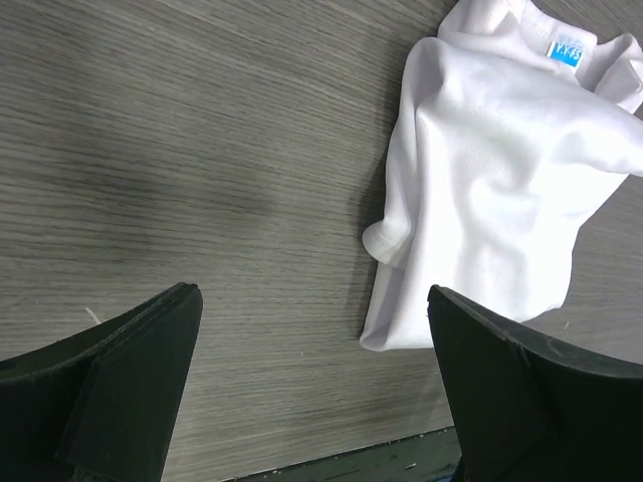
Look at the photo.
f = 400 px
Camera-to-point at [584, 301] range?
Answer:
411 mm.
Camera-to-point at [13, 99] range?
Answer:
130 mm.
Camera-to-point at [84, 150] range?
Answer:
144 mm.
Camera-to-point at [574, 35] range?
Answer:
251 mm.
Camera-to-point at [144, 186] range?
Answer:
159 mm.
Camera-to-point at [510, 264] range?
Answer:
234 mm.
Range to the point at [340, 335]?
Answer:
241 mm.
